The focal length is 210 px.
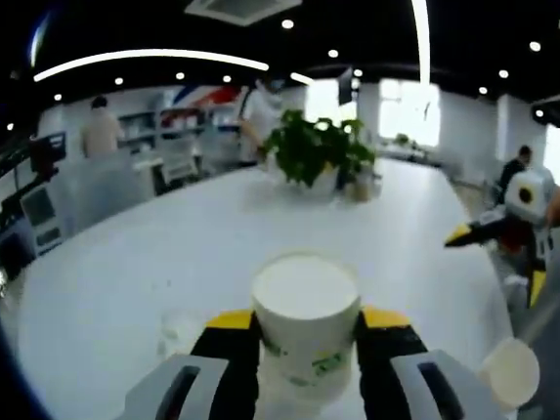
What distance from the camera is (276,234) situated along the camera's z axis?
488 mm

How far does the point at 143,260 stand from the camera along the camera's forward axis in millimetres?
397

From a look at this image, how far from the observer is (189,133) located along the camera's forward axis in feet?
15.501

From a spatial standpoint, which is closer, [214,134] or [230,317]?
[230,317]

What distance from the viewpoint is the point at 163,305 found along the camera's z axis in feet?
0.918

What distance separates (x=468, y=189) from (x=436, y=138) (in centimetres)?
148.3

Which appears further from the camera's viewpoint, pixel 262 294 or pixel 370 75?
pixel 370 75

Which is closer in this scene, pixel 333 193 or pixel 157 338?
pixel 157 338

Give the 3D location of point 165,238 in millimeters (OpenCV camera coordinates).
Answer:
(-304, 71, 487)

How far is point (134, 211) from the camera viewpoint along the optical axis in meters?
0.697

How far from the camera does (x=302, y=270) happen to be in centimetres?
9.8

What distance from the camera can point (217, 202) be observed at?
720mm

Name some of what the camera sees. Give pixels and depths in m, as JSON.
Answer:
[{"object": "potted green plant", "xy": [312, 151], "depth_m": 0.599}, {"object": "long white counter", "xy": [163, 264], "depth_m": 0.386}]

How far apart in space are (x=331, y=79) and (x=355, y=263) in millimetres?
6166

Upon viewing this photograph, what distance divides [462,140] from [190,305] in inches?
223.26

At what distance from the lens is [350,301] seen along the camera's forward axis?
0.246 ft

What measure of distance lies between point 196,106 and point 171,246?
5518mm

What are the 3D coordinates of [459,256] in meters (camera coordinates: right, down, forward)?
(0.412, 0.103, 0.338)
